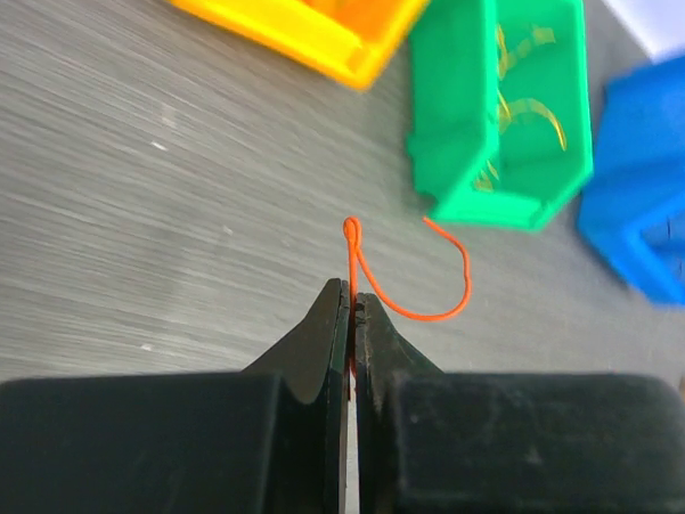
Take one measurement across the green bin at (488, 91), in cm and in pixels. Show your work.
Physical size ~ 13.1 cm
Edges: (414, 99), (587, 99)
Apparent size = 587 - 414 = 173 px
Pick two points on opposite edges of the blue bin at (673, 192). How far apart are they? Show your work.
Physical size ~ 25.3 cm
Edges: (662, 302), (682, 52)
Apparent size = sqrt((682 - 662)**2 + (302 - 52)**2) = 251 px
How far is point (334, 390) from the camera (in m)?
0.07
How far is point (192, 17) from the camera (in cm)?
27.0
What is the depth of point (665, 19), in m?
0.62
